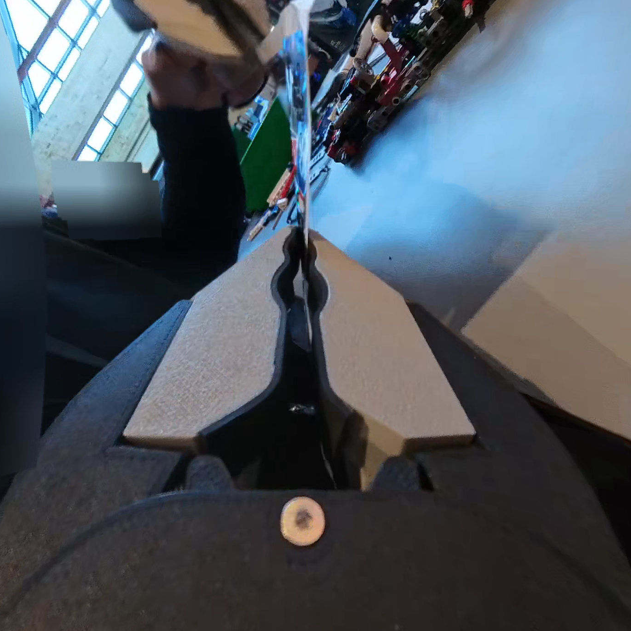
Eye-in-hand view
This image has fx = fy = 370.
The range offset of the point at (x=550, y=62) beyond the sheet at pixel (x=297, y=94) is 6.3 centimeters.
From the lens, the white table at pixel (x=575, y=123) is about 14.2 centimeters away.
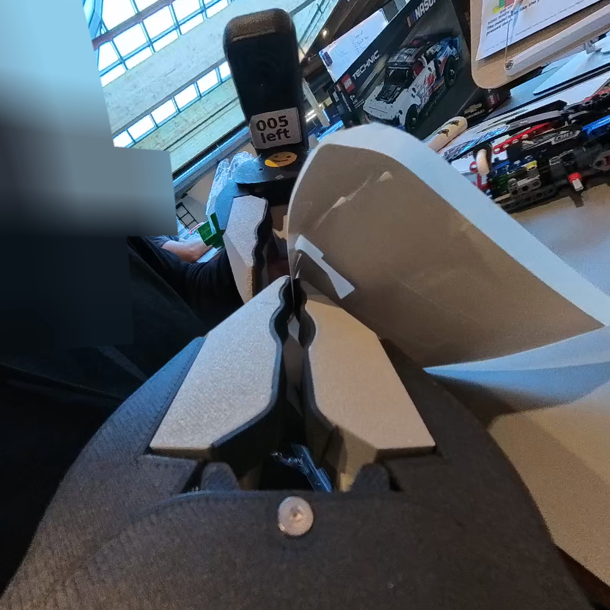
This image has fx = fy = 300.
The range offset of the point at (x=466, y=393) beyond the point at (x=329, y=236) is 6.2 centimeters.
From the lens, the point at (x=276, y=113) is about 22.0 centimeters away.
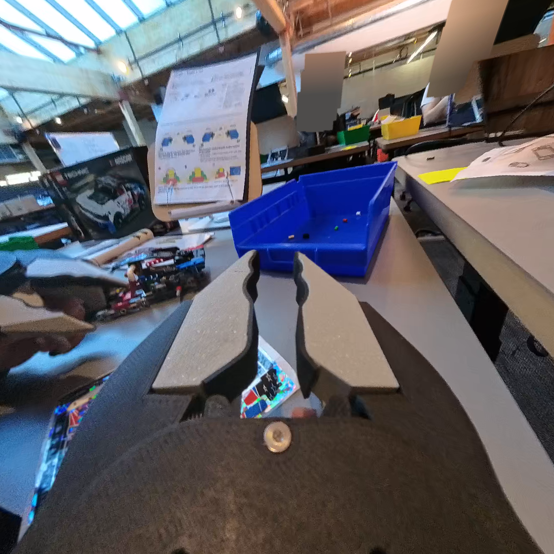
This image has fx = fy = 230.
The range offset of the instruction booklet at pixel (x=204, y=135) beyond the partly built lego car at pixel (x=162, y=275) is 28.6 centimeters.
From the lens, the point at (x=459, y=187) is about 29.5 centimeters away.
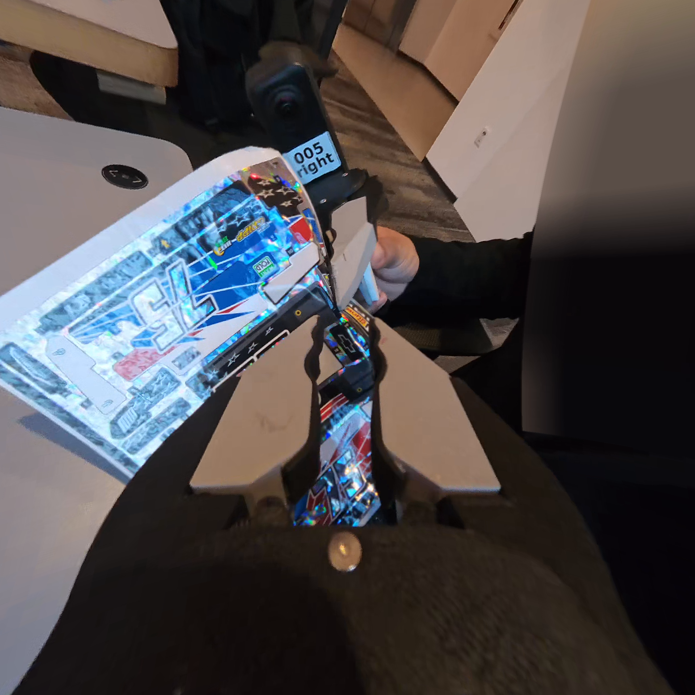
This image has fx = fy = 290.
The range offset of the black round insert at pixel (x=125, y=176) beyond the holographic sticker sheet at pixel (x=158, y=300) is 15.0 centimeters.
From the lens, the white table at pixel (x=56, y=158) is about 25.1 centimeters away.
